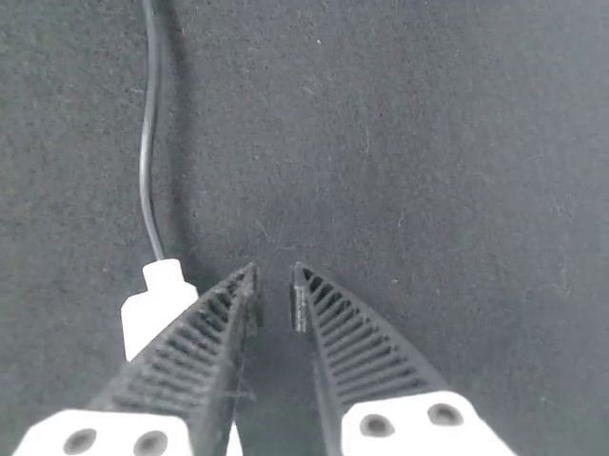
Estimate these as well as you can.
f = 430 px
the spot at pixel (287, 389) depth from viewpoint ... 15.9cm
3D dist the spot at pixel (453, 163) to the spot at pixel (562, 77) ... 6.4cm
depth of the spot at pixel (306, 288) ... 11.8cm
true distance the spot at pixel (306, 288) to the spot at pixel (287, 389) ... 6.1cm
camera-to-spot at pixel (479, 149) distance ... 17.6cm
